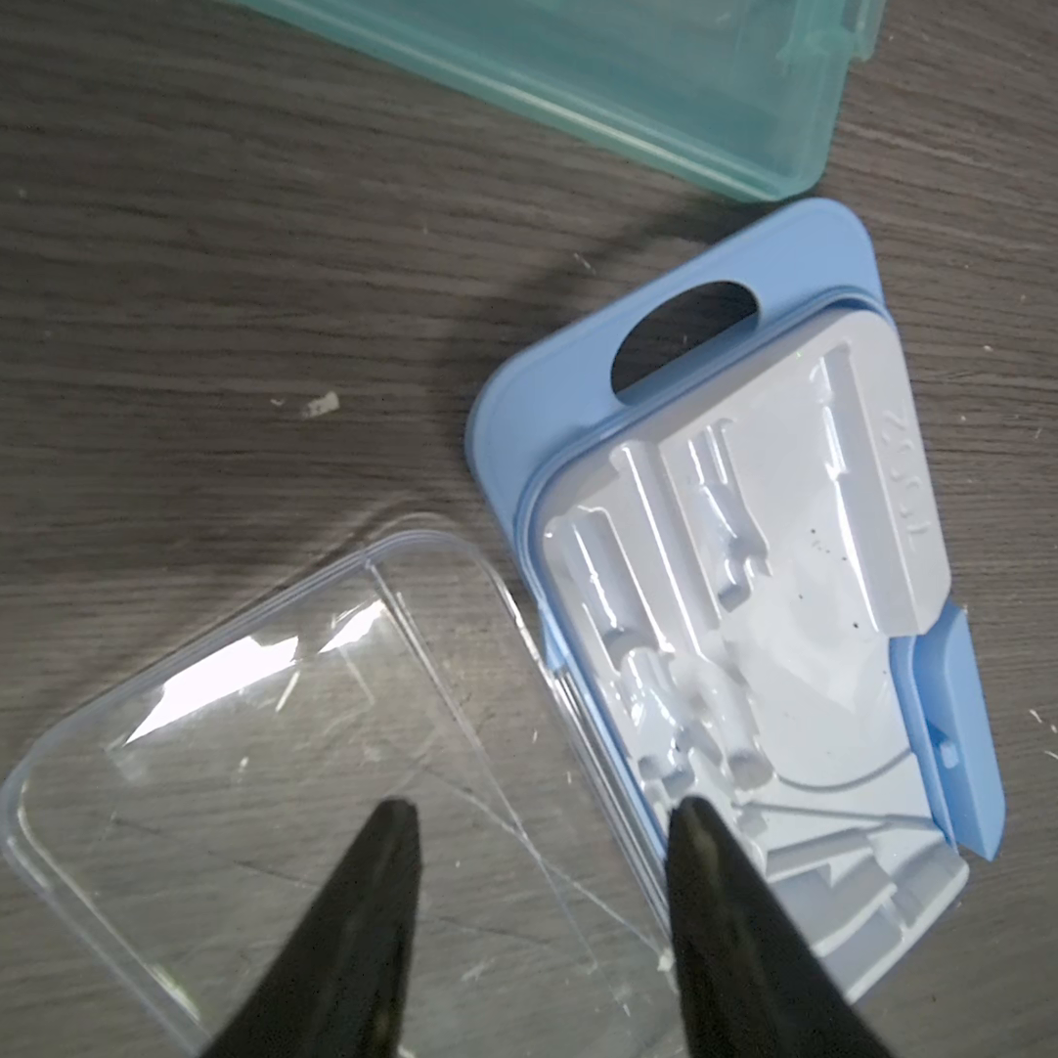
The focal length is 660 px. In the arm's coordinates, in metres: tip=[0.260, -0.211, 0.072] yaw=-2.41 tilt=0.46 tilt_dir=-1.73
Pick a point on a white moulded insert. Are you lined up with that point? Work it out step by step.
White moulded insert: pixel (775, 595)
Going straight down, the gripper lands at: (431, 662)
Error right in the picture ≈ 0.077 m
Error up in the picture ≈ 0.013 m
Picture right, in the arm's axes = (cos(yaw), sin(yaw)) = (cos(-2.41), sin(-2.41)) = (-0.744, -0.668)
Picture up, in the arm's axes = (-sin(yaw), cos(yaw)) = (0.668, -0.744)
Move = error right · picture right + error up · picture up = 0.077 · (-0.744, -0.668) + 0.013 · (0.668, -0.744) = (-0.049, -0.061) m
New position = tip + move = (0.260, -0.211) + (-0.049, -0.061) = (0.211, -0.272) m
Distance to move = √((-0.049)² + (-0.061)²) = 0.078 m
Lined up (within 0.02 m)? 0.078 ≥ 0.02, so no
